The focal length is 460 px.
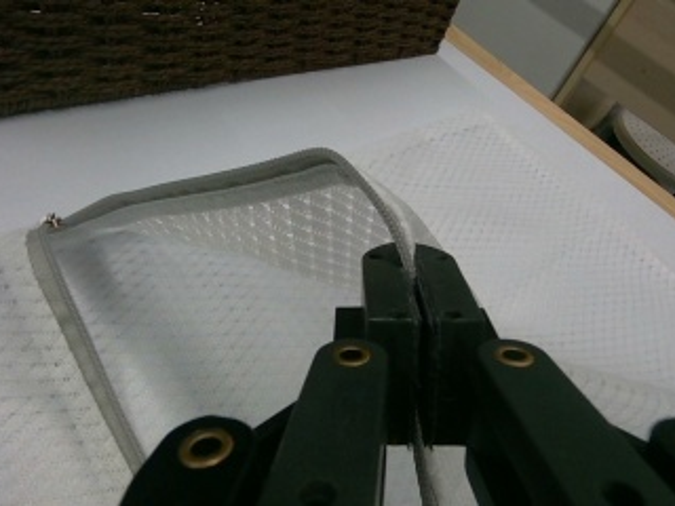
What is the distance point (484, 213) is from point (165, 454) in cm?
26.1

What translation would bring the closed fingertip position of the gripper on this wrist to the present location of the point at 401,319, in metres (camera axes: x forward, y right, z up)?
(-0.033, -0.004, -0.005)

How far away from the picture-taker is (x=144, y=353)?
18.1cm

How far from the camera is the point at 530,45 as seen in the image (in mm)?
1291

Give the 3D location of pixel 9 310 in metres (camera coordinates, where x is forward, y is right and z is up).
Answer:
(0.176, -0.121, -0.021)

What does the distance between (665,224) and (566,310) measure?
159 millimetres

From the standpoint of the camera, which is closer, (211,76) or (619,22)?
(211,76)

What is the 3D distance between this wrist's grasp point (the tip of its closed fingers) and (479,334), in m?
0.037

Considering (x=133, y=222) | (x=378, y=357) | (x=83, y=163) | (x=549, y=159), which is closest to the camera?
(x=378, y=357)

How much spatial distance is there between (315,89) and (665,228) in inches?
11.08

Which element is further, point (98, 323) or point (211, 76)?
point (211, 76)

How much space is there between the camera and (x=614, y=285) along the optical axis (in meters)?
0.274

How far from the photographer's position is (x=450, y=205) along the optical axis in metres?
0.282

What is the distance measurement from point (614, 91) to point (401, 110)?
1176mm

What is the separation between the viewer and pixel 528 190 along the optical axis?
1.029 ft

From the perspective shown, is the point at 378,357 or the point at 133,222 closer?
the point at 378,357

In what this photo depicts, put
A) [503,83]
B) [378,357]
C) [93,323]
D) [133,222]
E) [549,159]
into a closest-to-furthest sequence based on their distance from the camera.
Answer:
[378,357]
[93,323]
[133,222]
[549,159]
[503,83]

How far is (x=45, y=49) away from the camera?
0.746 feet

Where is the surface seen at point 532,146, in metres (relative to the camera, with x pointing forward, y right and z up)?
(0.353, 0.155, 0.084)

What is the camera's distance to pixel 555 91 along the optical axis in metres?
1.307

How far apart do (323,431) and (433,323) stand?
0.100 feet

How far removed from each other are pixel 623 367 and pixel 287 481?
0.245 m

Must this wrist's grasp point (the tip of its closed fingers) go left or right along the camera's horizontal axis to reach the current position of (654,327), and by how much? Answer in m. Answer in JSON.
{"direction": "right", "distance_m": 0.172}

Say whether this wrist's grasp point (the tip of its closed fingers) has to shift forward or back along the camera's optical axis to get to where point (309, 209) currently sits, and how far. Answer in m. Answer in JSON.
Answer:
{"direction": "forward", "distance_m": 0.079}

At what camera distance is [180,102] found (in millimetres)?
283

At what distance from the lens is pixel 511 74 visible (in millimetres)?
468

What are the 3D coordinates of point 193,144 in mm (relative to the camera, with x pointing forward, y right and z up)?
(263, -81, 61)
